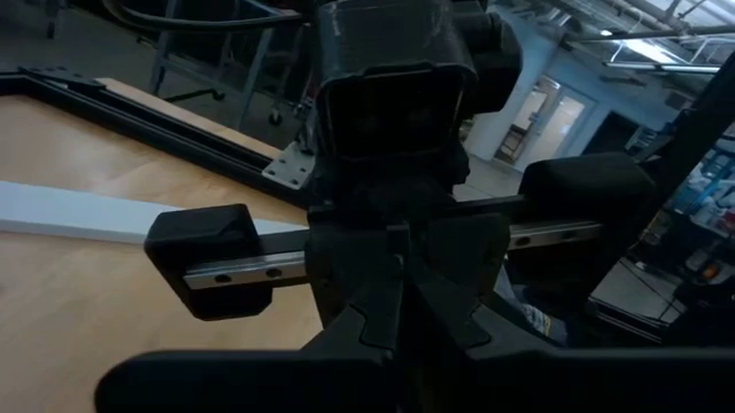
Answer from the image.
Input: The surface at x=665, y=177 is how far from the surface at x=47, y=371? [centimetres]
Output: It's about 57.9 centimetres.
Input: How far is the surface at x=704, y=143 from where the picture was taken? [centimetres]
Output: 41.8 centimetres, roughly.
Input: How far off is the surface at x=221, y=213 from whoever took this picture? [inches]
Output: It's about 5.9 inches away.
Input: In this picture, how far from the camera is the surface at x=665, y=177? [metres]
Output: I'd say 0.433 metres.
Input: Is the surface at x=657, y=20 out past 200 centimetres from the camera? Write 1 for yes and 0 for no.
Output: 1
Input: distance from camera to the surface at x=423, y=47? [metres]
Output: 0.118 metres from the camera.
